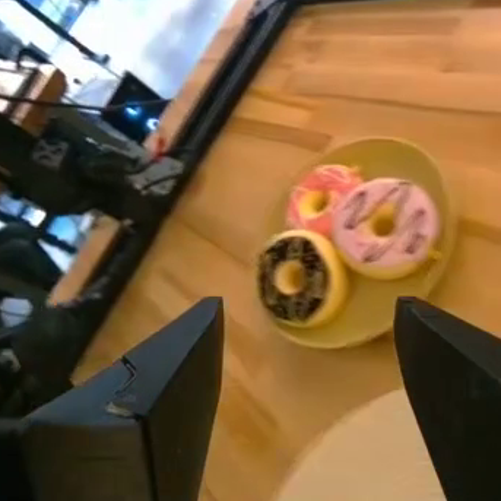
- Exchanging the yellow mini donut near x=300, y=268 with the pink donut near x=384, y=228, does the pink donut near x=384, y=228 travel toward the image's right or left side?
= left
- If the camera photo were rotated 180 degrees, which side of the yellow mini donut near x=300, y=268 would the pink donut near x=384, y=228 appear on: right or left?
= left
